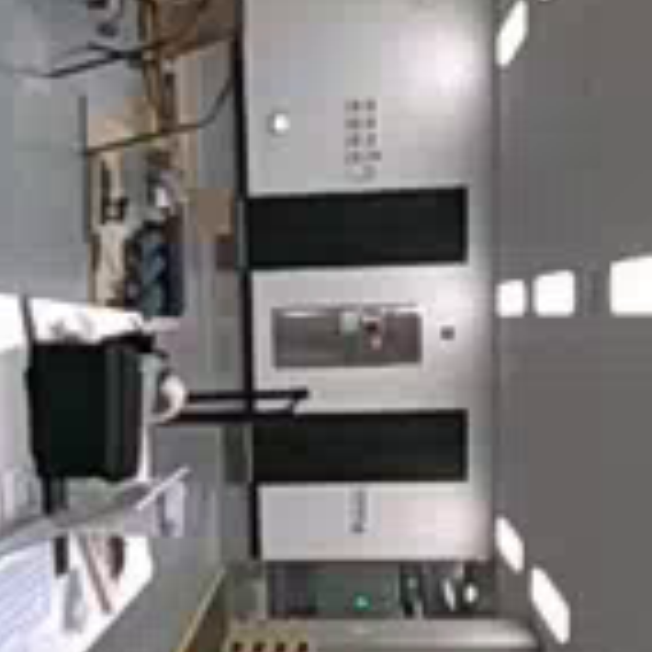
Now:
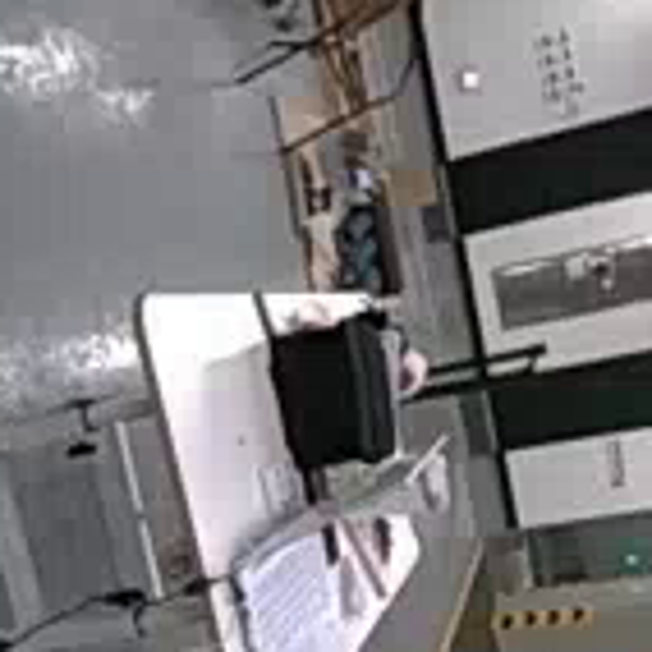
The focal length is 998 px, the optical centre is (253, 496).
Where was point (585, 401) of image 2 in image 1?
[337, 448]
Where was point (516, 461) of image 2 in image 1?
[268, 495]
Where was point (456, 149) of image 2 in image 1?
[257, 187]
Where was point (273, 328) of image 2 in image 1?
[35, 334]
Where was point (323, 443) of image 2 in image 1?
[67, 455]
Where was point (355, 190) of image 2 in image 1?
[151, 207]
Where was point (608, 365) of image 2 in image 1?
[363, 418]
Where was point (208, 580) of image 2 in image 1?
out of view
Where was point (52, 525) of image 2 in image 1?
out of view
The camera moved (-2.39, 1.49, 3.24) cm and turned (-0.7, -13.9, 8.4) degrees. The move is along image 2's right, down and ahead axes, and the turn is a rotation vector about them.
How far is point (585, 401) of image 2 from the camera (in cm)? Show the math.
In image 1: (337, 448)
Lens distortion: small
With the camera's turn undone = (337, 448) rotated by (0.7, 13.9, -8.4) degrees = (581, 402)
Disparity in x = 581 - 585 = -4 px, too small to triangulate
Estimated depth: about 991.6 cm
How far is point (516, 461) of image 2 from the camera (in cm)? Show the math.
In image 1: (268, 495)
Lens distortion: small
With the camera's turn undone = (268, 495) rotated by (0.7, 13.9, -8.4) degrees = (514, 462)
Disparity in x = 514 - 516 = -2 px, too small to triangulate
Estimated depth: about 1020.5 cm
